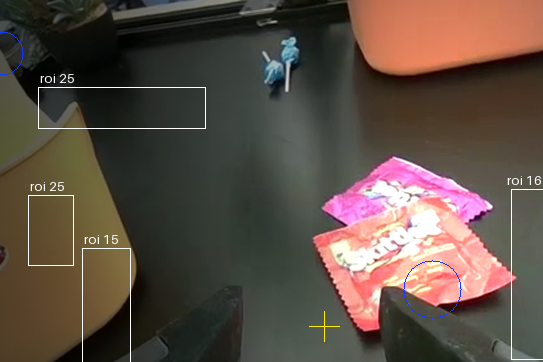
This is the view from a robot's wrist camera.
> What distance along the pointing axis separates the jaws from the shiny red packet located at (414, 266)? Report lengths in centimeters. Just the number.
11.0
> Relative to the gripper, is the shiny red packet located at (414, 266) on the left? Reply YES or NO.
NO
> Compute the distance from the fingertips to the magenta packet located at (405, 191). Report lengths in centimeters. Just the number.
19.0
